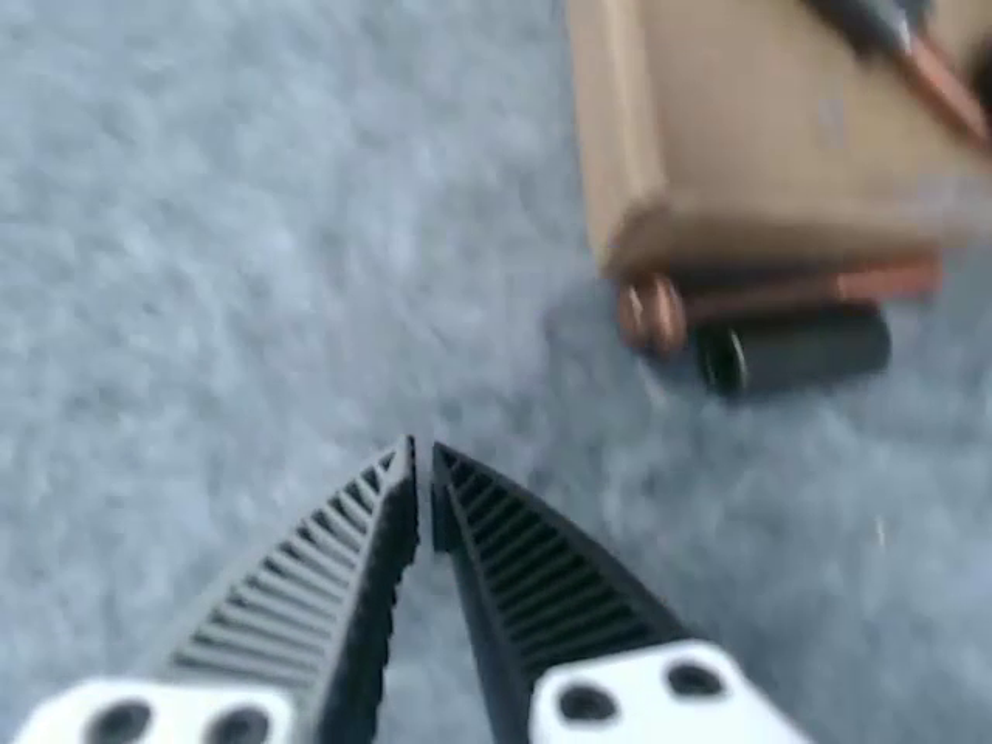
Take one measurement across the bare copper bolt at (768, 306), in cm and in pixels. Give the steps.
Real size ≈ 6.0 cm
Endpoints: (619, 317), (891, 298)
Size in pixels = √((891 − 619)² + (317 − 298)²) = 273 px
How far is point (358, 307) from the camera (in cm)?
14.7
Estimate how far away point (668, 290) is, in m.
0.135
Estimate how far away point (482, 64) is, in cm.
15.8
